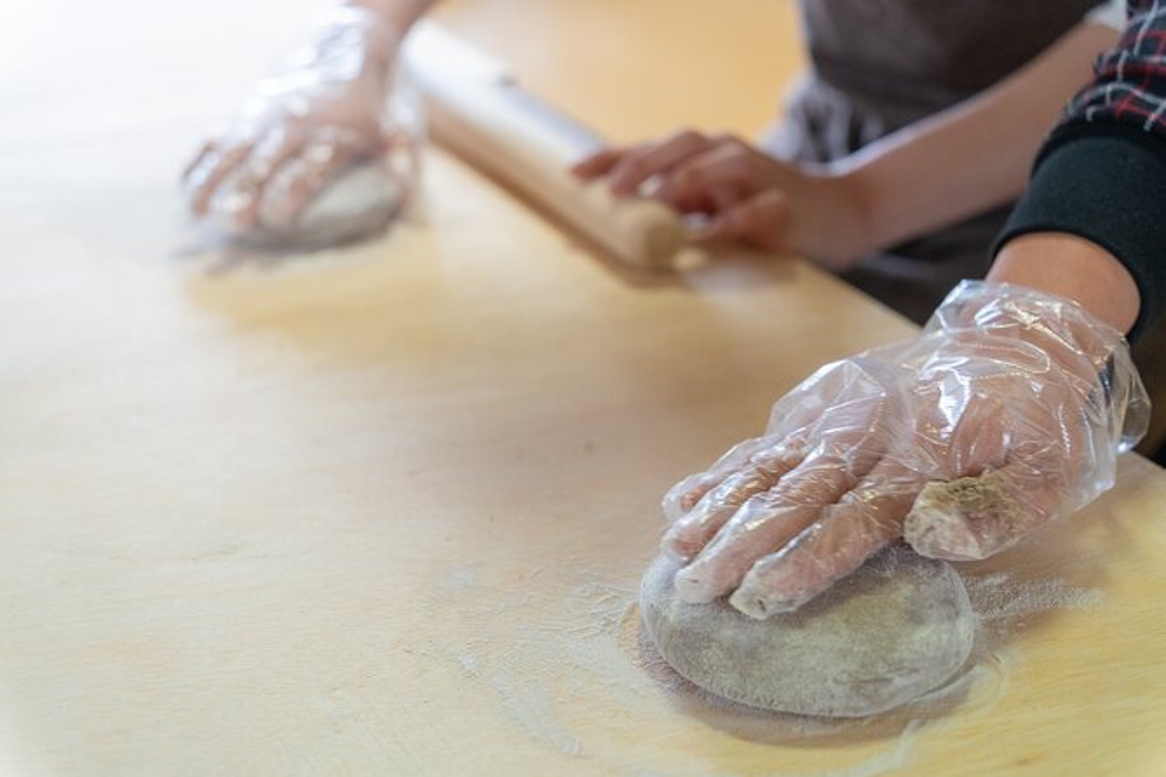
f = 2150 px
> Which is the far one, the gray dough at (821, 640) or the wooden rolling pin? Tell me briefly.
Looks like the wooden rolling pin.
> From the camera's viewpoint, is point (483, 617) closer in than point (68, 370)? (yes/no)
yes
> Where along the depth axis is point (1107, 161), counting from the camera? Answer in a sentence.
It's about 87.9cm away.
> Find the distance between the plastic glove at (914, 450) and the camera. Answer in a sentence.
The plastic glove at (914, 450) sits about 81.2cm away.
> Need depth of point (1100, 300) from the camera. Tell me briefly.
Roughly 86.1cm from the viewpoint.
> Between the gray dough at (821, 640) and the wooden rolling pin at (530, 148), what's the distance? Tell me briefly.
Estimated: 42.6cm.
